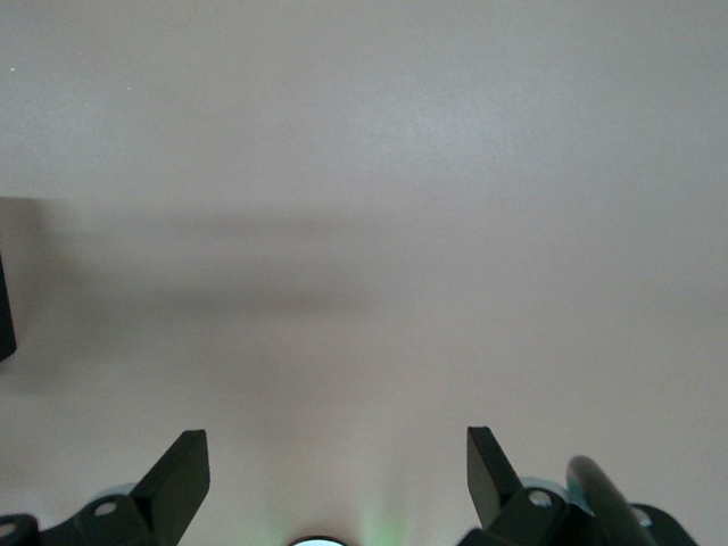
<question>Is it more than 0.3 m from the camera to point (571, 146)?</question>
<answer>Yes</answer>
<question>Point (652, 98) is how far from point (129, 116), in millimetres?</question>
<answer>647 mm</answer>
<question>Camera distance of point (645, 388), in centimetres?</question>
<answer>63.1 cm</answer>
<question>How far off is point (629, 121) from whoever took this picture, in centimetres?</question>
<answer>54.2 cm</answer>
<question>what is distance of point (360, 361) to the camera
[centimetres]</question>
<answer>62.3 cm</answer>
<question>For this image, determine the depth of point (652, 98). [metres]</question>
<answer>0.536 m</answer>
